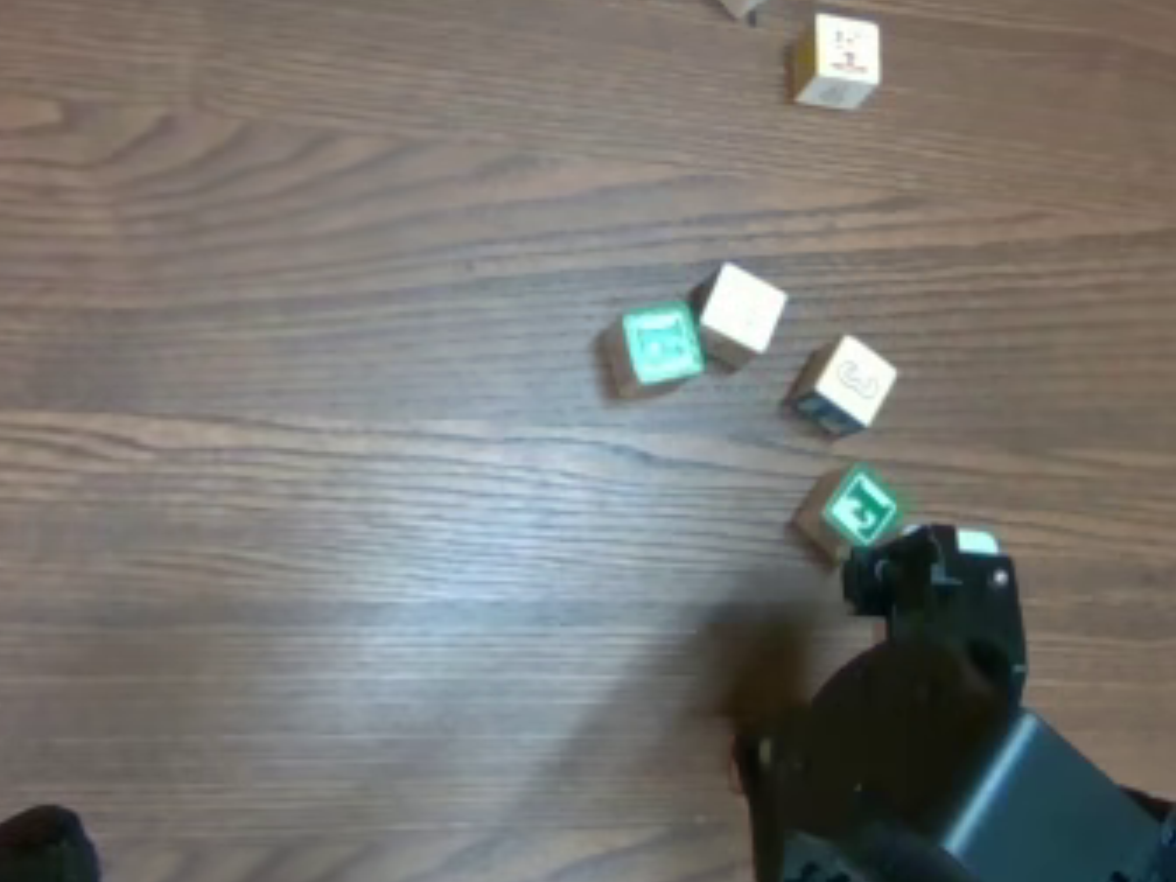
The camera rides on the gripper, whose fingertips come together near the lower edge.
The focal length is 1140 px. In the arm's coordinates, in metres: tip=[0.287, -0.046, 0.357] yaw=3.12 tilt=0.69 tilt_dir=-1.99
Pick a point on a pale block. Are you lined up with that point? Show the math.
Pale block: pixel (736, 299)
Going straight down, the gripper lands at: (381, 705)
Gap right in the image ~ 0.133 m
Gap up in the image ~ 0.167 m
Image right, in the arm's axes = (cos(yaw), sin(yaw)) = (cos(3.12), sin(3.12)) = (-1.000, 0.022)
Image up, in the arm's axes = (-sin(yaw), cos(yaw)) = (-0.022, -1.000)
Move = gap right * image right + gap up * image up = 0.133 * (-1.000, 0.022) + 0.167 * (-0.022, -1.000) = (-0.137, -0.164) m
Goal = tip + move = (0.287, -0.046) + (-0.137, -0.164) = (0.150, -0.210) m
Distance to move = sqrt((-0.137)**2 + (-0.164)**2) = 0.214 m
Lined up (within 0.02 m)? 0.214 >= 0.02, so no
